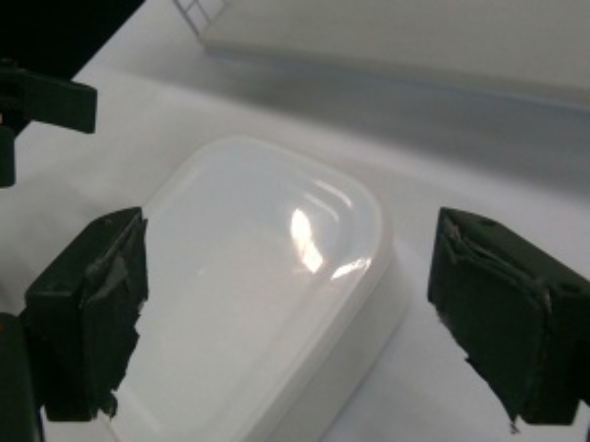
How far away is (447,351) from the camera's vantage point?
18.5 centimetres

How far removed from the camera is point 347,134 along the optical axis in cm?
26.4

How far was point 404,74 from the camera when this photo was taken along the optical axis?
0.259m

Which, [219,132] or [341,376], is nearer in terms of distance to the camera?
[341,376]

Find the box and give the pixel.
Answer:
[258,282]

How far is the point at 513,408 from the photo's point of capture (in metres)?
0.076

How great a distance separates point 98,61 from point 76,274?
46.5cm

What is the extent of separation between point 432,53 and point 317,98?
0.074 meters

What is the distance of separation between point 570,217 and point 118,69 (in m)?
0.401

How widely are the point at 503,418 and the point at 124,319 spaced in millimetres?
148

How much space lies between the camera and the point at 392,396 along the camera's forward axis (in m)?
0.184

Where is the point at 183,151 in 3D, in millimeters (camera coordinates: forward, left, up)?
(318, 83, 52)

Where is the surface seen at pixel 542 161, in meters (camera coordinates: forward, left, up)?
(0.209, -0.111, 0.027)

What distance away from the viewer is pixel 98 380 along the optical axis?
6.5 cm

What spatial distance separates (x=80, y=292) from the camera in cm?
6.2

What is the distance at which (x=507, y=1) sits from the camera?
249 millimetres

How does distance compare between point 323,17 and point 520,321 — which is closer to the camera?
point 520,321

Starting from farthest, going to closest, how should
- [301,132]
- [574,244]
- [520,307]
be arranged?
1. [301,132]
2. [574,244]
3. [520,307]
